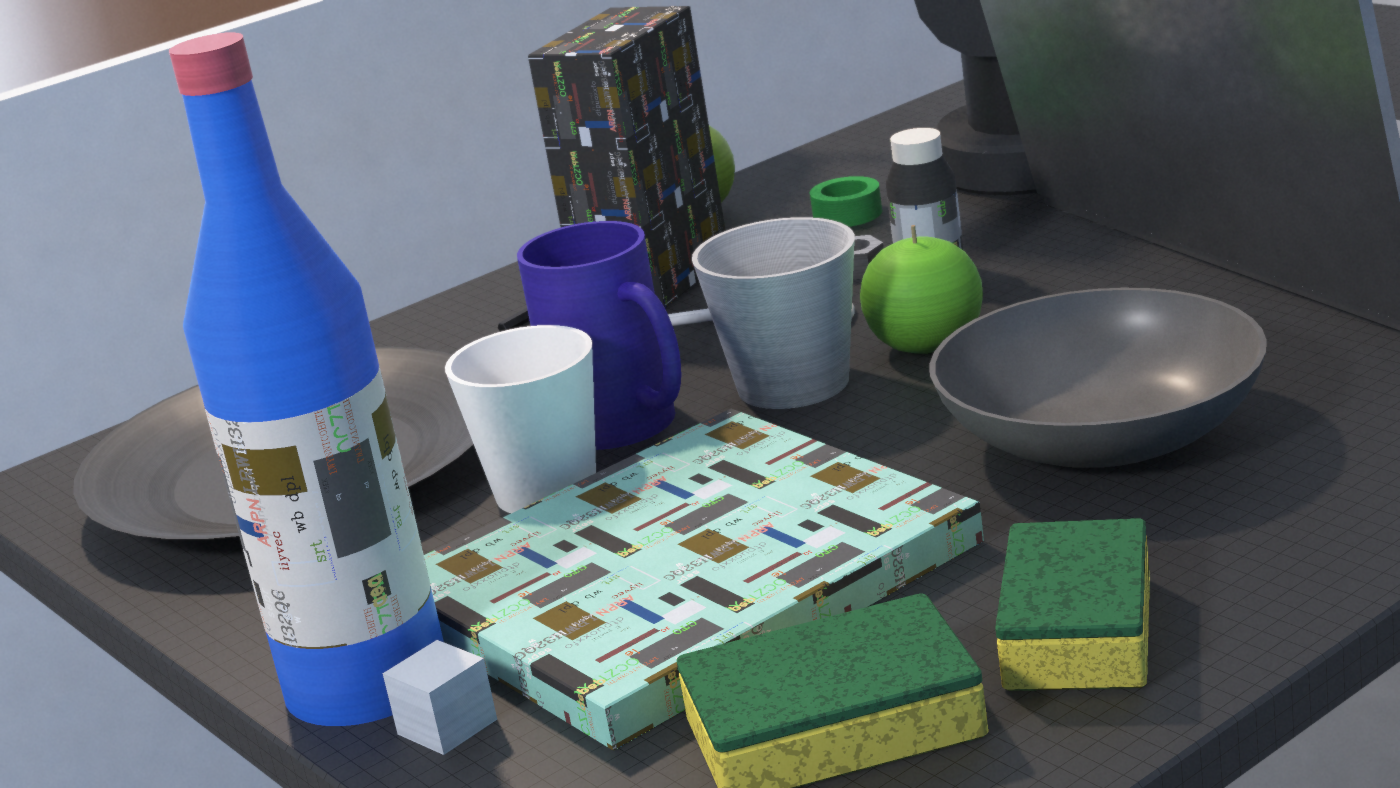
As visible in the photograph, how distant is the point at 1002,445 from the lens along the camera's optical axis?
104.7 centimetres

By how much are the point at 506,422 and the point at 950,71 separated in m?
1.091

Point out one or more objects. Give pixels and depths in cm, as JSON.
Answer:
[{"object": "bowl", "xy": [1099, 374], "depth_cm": 114.2}, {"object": "box", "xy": [632, 134], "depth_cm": 130.0}]

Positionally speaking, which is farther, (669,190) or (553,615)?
(669,190)

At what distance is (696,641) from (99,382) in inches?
31.71

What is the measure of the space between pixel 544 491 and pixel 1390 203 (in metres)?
0.458

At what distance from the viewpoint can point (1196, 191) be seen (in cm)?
125.0

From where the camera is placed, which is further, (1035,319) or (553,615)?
(1035,319)

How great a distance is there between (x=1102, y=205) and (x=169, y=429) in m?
0.587

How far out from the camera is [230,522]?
115.2 cm

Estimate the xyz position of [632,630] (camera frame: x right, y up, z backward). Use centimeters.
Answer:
(-3.0, -10.4, -94.4)

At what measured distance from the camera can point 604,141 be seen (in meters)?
1.302

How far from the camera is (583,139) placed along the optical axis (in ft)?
4.293

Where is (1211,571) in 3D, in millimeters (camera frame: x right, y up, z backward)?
(228, -79, -957)

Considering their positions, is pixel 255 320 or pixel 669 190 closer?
pixel 255 320

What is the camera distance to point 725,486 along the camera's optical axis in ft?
3.475

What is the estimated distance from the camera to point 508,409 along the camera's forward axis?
1078mm

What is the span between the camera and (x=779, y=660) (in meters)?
0.885
